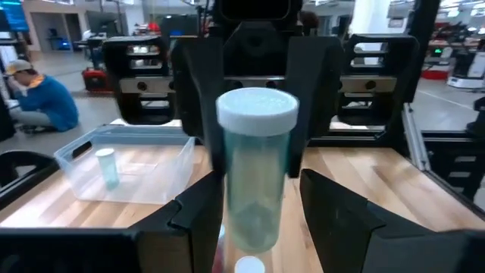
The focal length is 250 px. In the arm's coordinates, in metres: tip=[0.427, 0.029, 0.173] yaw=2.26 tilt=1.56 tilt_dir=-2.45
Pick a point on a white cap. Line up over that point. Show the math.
White cap: at (258, 112)
Spot straight below the gripper: (266, 181)
Gap right in the picture ≈ -0.005 m
Gap up in the picture ≈ -0.018 m (as if seen from straight overhead; perspective puts the point's pixel above the landing spot)
Picture right, in the arm's axes = (cos(yaw), sin(yaw)) = (cos(2.26), sin(2.26)) = (-0.636, 0.772)
Picture up, in the arm's axes = (-sin(yaw), cos(yaw)) = (-0.772, -0.636)
Move = gap right * picture right + gap up * picture up = -0.005 * (-0.636, 0.772) + (-0.018) * (-0.772, -0.636) = (0.017, 0.008) m
Target = tip + move = (0.427, 0.029) + (0.017, 0.008) = (0.444, 0.037) m
Distance to move = sqrt(0.017^2 + 0.008^2) = 0.019 m
Lined up before moving (within 0.02 m)? 0.019 < 0.02, so yes
